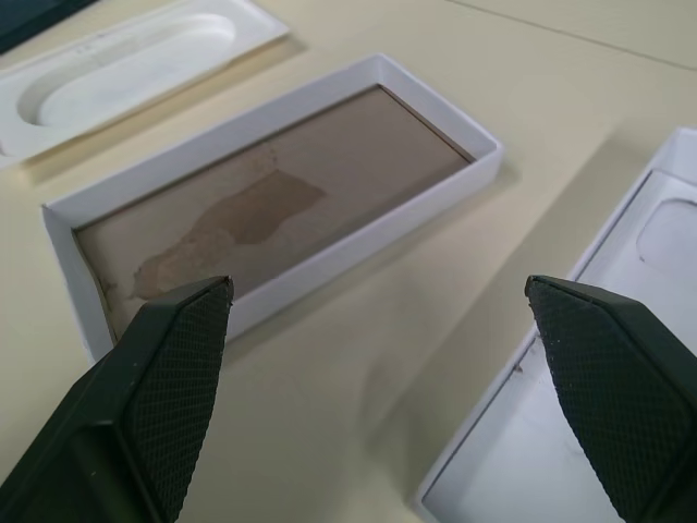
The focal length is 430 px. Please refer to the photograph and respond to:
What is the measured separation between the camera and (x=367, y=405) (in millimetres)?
146

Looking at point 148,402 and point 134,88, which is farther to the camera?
point 134,88

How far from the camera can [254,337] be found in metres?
0.161

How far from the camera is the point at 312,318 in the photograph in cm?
16.4

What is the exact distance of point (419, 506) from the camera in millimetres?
126

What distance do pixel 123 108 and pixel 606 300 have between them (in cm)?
26.3

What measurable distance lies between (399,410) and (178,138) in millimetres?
180

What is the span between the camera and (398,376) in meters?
0.150

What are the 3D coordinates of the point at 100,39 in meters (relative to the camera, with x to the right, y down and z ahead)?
(-0.169, -0.155, 0.297)

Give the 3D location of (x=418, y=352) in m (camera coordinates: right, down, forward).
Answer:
(0.027, 0.033, 0.153)

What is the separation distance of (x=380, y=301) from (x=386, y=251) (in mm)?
23

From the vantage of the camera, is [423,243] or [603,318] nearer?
[603,318]

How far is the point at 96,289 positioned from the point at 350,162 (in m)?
0.124

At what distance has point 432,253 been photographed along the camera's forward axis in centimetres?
17.4

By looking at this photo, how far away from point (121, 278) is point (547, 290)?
0.538 feet

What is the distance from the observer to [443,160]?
199 millimetres

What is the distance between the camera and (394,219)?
0.573 feet

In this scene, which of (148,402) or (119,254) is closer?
(148,402)

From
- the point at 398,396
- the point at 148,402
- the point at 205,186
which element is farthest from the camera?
the point at 205,186

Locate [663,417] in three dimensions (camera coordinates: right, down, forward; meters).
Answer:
(0.046, 0.023, 0.061)

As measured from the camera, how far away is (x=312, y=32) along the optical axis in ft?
0.882

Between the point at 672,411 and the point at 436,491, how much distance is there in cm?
8.5

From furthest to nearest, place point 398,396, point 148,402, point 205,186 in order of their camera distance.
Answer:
point 205,186
point 398,396
point 148,402
